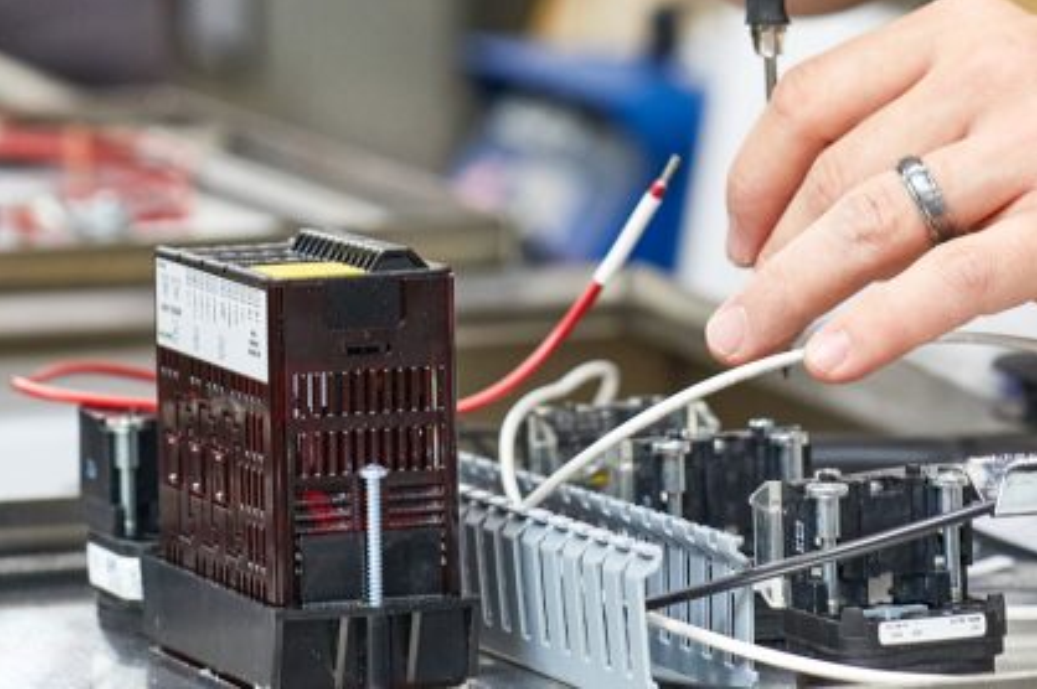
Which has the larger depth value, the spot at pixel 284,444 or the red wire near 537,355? The red wire near 537,355
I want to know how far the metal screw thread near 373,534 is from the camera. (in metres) 1.21 meters
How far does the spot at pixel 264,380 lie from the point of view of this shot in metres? 1.19 meters
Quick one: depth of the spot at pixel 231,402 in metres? 1.22 meters
